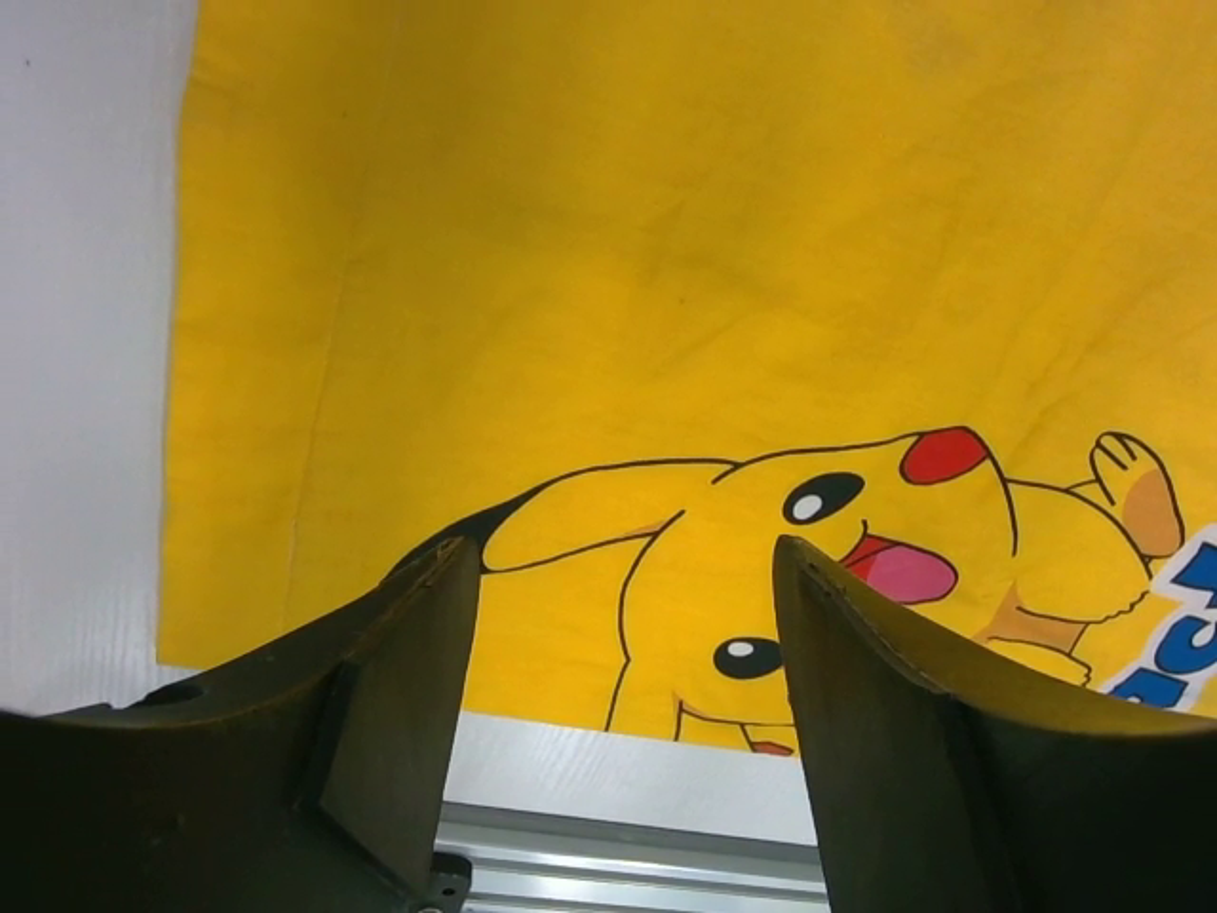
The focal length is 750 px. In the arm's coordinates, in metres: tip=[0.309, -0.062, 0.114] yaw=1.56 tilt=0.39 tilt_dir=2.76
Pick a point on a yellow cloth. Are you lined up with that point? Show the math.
Yellow cloth: at (508, 246)
Going straight down, the gripper lands at: (582, 372)
Error right in the picture ≈ -0.019 m
Error up in the picture ≈ 0.040 m
Picture right, in the arm's axes = (cos(yaw), sin(yaw)) = (cos(1.56), sin(1.56)) = (0.011, 1.000)
Picture up, in the arm's axes = (-sin(yaw), cos(yaw)) = (-1.000, 0.011)
Move = error right × picture right + error up × picture up = -0.019 × (0.011, 1.000) + 0.040 × (-1.000, 0.011) = (-0.040, -0.019) m
New position = tip + move = (0.309, -0.062) + (-0.040, -0.019) = (0.269, -0.081) m
Distance to move = √((-0.040)² + (-0.019)²) = 0.044 m
Lined up (within 0.02 m)? 0.044 ≥ 0.02, so no
